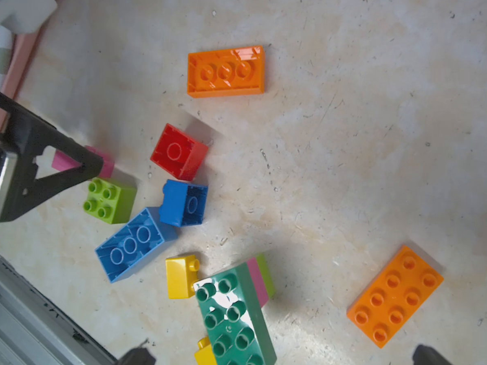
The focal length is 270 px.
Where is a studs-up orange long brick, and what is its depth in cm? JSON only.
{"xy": [408, 280], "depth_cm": 18.5}
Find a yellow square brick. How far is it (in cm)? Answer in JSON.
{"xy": [180, 266], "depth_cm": 22.3}
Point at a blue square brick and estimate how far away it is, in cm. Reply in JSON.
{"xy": [183, 205], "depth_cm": 20.5}
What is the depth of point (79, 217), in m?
0.268
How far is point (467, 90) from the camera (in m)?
0.186
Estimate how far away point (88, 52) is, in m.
0.267
